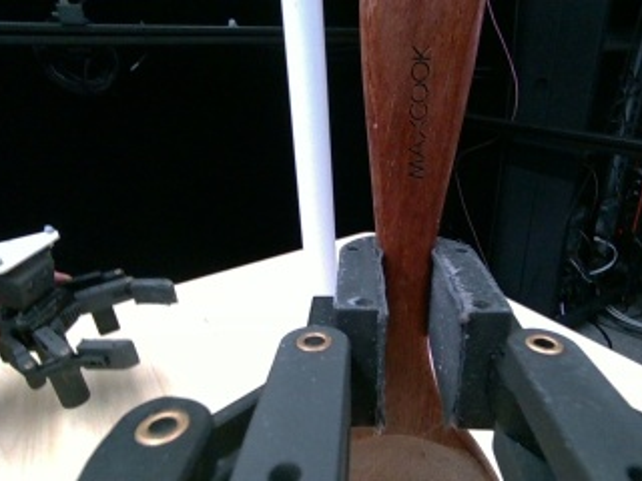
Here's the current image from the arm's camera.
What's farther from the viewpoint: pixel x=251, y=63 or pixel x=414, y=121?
pixel x=251, y=63
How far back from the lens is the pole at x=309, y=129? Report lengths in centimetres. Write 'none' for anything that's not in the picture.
approx. 23.9 cm
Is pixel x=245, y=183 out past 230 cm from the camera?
no
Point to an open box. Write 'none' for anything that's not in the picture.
none
